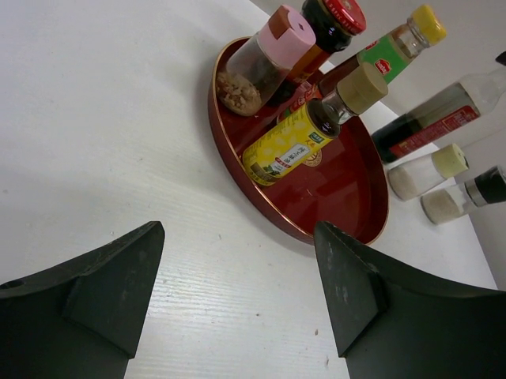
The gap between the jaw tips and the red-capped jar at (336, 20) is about 10.2 in.
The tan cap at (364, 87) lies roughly 5.4 in from the fingertips.
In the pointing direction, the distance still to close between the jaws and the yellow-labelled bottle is 4.3 in.
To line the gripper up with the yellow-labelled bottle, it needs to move 2.2 in right.
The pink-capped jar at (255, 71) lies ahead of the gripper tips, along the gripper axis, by 8.2 in.
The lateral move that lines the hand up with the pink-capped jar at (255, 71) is 0.5 in right.
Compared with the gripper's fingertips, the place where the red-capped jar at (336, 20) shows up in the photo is higher.
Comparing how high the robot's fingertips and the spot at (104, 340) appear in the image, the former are higher.
